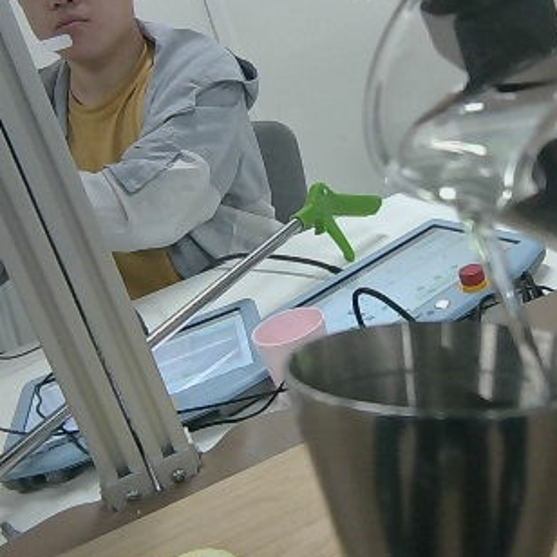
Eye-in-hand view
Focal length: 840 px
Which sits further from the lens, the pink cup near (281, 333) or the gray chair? the gray chair
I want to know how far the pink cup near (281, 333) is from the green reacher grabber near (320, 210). approx. 33.2 cm
